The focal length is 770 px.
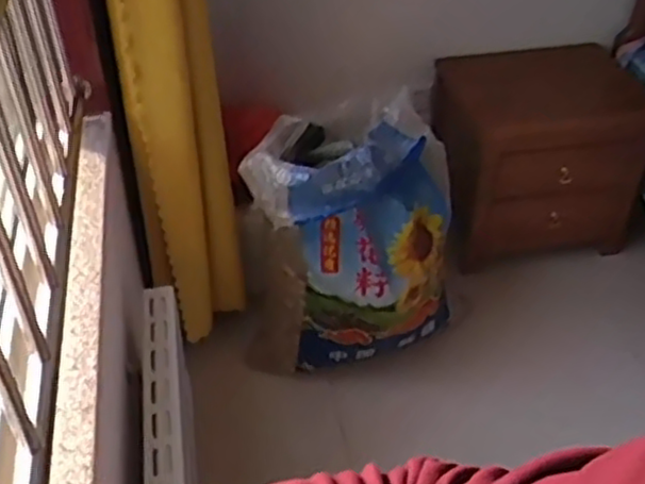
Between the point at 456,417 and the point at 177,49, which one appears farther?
the point at 456,417

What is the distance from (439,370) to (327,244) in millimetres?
603

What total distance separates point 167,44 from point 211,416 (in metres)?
0.960

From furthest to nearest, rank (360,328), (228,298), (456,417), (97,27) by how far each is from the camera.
(456,417) > (228,298) > (360,328) > (97,27)

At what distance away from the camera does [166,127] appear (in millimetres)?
1519

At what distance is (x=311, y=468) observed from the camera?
80.12 inches

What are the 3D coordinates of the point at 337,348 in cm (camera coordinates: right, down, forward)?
(3.5, 24.4, 176.3)

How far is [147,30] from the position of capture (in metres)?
1.378

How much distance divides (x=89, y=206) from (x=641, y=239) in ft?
4.914

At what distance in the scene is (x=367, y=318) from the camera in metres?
1.678

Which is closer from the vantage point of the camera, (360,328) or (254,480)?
(360,328)

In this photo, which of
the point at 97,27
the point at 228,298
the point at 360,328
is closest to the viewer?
the point at 97,27

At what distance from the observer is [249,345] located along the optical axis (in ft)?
6.271

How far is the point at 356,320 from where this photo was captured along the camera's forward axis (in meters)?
1.678

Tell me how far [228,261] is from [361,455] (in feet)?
2.204

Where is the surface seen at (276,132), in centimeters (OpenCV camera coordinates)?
(-9.5, -22.5, 156.6)

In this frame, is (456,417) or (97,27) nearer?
(97,27)

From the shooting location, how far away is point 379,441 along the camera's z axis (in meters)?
2.077

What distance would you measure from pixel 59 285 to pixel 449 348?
1.221 m

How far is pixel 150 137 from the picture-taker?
1.530 meters

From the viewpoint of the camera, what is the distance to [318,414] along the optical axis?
1.986 m

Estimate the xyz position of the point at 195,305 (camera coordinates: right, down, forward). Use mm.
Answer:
(-299, 150, 1798)

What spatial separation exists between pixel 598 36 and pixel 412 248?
0.911 meters
